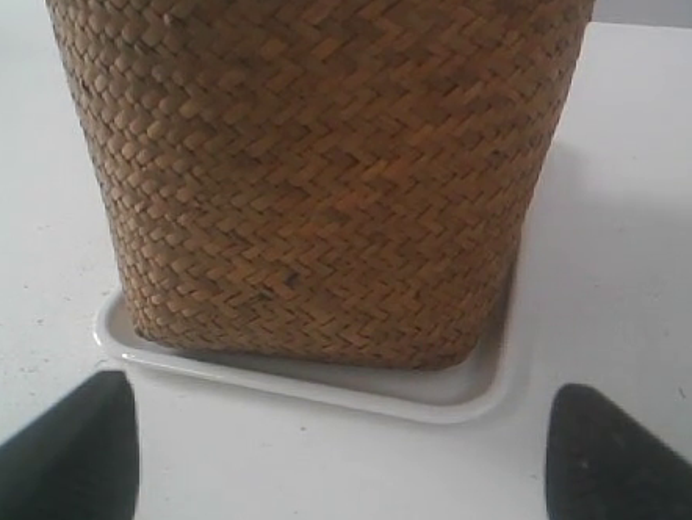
<question>What distance is the large brown woven straw basket at (318, 122) from the camera at (cm)? Round it.</question>
<answer>24 cm</answer>
<question>Is the point at (561, 85) more remote from the camera than the point at (274, 38)? Write 1 for yes and 0 for no.</question>
<answer>1</answer>
<question>I need to know: is the point at (464, 160) nearer the camera than the point at (335, 8) is? Write 1 for yes and 0 for no.</question>
<answer>0</answer>
<question>Compare the point at (105, 357) with the point at (459, 243): which one is closer to the camera?</question>
<answer>The point at (459, 243)</answer>
<question>Based on this photo, what's the distance between the point at (561, 85) and the large brown woven straw basket at (318, 122) (cm)? Round it.</question>
<answer>9 cm</answer>
<question>Guess how far the point at (177, 133) is from the lens. Use cm. Round it.</question>
<answer>25 cm</answer>
<question>What's the length of the vector from the point at (464, 160) to the point at (274, 38) (cm)? Round it.</question>
<answer>8 cm</answer>
<question>How far are the point at (335, 8) and the point at (177, 133) from each other (cm)? Round it.</question>
<answer>7 cm</answer>
